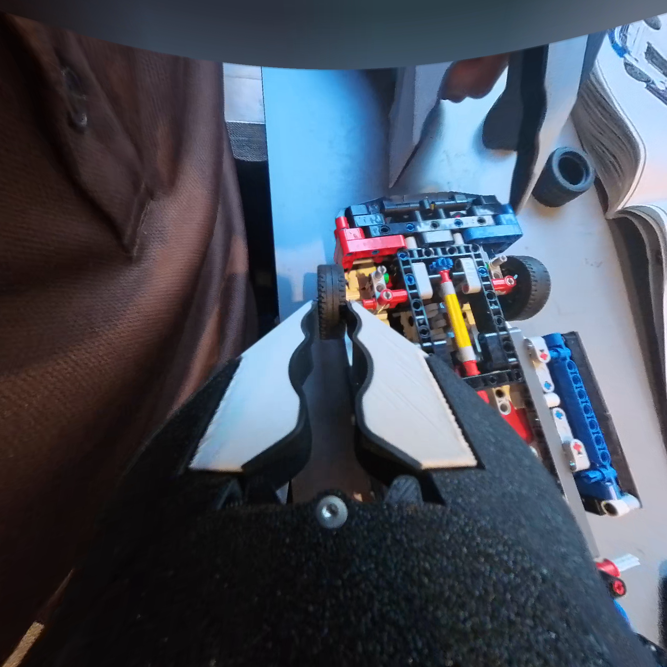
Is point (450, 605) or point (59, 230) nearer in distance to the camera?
point (450, 605)

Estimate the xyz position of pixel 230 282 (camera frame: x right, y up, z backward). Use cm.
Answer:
(-6.9, 3.4, -18.9)

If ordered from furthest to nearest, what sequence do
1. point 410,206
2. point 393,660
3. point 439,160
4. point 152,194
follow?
1. point 439,160
2. point 410,206
3. point 152,194
4. point 393,660

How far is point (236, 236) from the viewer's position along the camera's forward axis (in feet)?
0.639

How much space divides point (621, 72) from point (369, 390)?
39.5cm

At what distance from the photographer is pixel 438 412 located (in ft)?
0.252

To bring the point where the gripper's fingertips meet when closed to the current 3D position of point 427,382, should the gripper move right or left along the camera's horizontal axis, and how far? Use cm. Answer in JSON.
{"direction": "right", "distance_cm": 3.0}

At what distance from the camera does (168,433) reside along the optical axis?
0.070 meters

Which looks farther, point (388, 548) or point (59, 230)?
point (59, 230)

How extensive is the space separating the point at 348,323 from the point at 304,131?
184 millimetres

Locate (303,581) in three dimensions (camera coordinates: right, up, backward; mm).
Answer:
(-5, -38, -43)

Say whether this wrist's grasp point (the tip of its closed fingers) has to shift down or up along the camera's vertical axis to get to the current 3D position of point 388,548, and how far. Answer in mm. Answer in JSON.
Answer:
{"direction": "down", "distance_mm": 50}

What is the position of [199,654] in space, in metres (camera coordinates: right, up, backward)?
(-0.018, -0.042, -0.037)

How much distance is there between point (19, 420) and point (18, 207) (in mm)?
64

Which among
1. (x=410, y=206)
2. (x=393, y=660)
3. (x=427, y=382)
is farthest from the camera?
(x=410, y=206)

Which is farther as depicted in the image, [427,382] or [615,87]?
[615,87]

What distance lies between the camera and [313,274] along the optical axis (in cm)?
20.7

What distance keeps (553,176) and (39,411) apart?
1.128 feet

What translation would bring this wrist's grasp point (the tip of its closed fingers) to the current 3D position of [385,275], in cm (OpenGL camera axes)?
(3.2, 2.1, -1.8)

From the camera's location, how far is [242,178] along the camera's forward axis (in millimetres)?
216

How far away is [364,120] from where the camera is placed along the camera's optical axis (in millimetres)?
231

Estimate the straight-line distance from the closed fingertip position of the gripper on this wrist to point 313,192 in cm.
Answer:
11.5

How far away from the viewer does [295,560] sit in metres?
0.045

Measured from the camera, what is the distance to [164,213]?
0.141 m

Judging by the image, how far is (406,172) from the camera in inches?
9.08

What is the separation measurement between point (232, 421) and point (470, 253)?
6.43 inches

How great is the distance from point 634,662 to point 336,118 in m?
0.292
